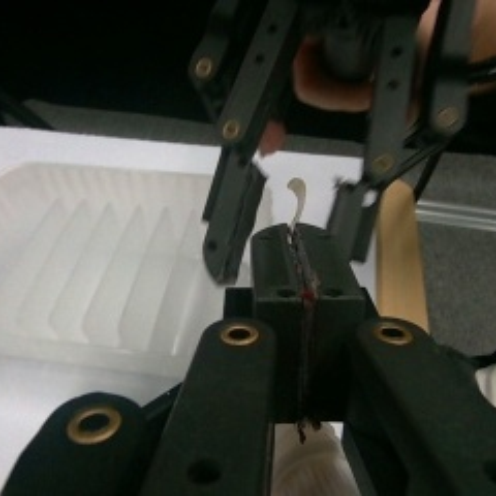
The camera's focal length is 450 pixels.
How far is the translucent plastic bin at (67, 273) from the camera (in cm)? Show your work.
Real size ≈ 15.9 cm
Opposite edges: (67, 361), (85, 167)
Apparent size = √((85 − 67)² + (361 − 167)²) = 195 px
Distance from the camera = focal length × real size ÷ apparent size = 450 × 15.9 ÷ 195 = 36.7 cm
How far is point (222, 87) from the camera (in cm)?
14.9
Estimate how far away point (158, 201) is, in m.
0.380
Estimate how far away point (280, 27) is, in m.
0.144
